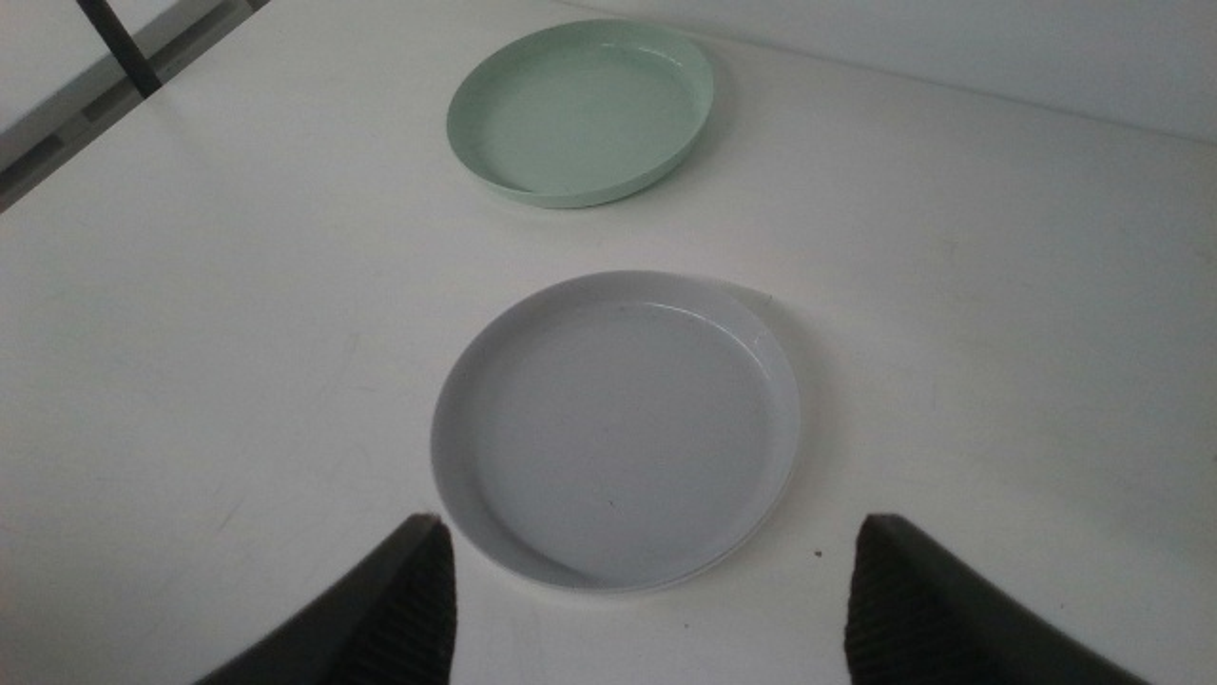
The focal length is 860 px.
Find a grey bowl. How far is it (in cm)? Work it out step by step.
Position in the image: (613, 423)
Edges: (432, 430), (805, 430)
Size in the image = 805 − 432 = 373 px
Physical size ≈ 19.0 cm
Distance from the camera = focal length × physical size / size in the image = 860 × 19.0 / 373 = 43.8 cm
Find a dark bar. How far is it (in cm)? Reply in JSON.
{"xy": [116, 46], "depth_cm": 67.2}
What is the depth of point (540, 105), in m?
0.639
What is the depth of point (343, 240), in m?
0.582
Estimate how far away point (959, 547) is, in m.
0.393
